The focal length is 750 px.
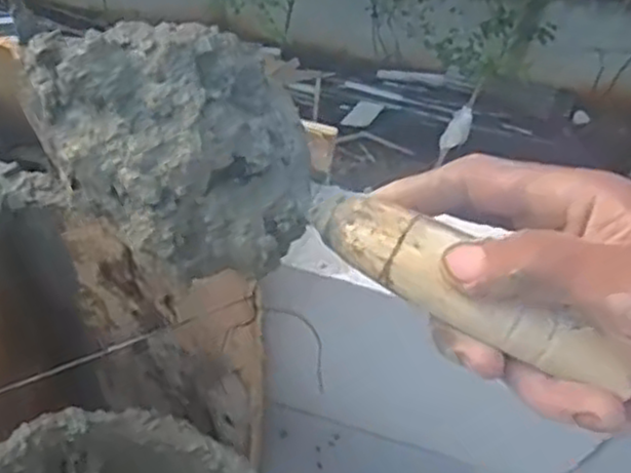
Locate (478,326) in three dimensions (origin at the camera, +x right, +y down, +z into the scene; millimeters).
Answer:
(58, 32, 277)

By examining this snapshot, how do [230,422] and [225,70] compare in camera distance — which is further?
[230,422]

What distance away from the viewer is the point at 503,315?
0.271 m

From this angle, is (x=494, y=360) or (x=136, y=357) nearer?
(x=494, y=360)

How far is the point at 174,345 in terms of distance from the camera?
1.754ft

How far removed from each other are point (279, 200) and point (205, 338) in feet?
0.705

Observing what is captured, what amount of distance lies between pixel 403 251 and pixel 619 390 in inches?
3.35

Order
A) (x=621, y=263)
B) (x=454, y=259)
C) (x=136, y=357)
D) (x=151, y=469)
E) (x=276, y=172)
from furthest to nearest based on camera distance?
(x=136, y=357), (x=151, y=469), (x=276, y=172), (x=454, y=259), (x=621, y=263)

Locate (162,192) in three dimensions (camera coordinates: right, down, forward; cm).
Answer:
(-6.1, -1.8, 29.4)

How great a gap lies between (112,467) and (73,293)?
119mm

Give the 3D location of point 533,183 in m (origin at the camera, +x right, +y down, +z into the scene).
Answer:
(0.079, -0.020, 0.281)

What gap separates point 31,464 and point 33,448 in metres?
0.012

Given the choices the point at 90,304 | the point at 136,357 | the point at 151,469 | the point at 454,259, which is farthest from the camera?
the point at 136,357

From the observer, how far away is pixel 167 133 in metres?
0.294

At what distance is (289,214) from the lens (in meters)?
0.324

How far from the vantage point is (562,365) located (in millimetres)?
270

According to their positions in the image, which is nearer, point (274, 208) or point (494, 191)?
point (494, 191)

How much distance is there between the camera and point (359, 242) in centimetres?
28.4

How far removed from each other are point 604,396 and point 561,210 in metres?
0.065

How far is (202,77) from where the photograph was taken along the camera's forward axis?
30.8 cm

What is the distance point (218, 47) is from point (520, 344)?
170mm

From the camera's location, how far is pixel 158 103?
293 mm

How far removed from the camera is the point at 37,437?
406 mm
